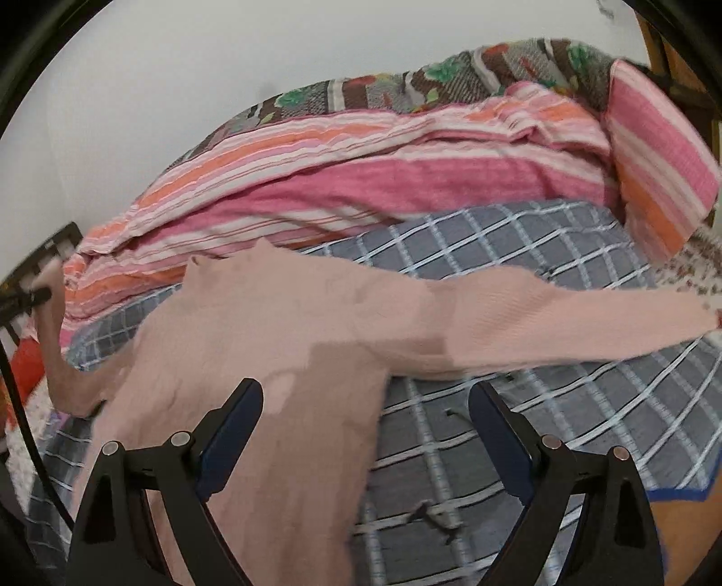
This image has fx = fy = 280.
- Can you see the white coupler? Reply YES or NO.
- NO.
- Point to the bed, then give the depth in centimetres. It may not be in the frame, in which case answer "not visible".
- (518, 252), 25.3 cm
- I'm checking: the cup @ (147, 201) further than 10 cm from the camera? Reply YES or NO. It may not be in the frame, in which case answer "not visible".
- not visible
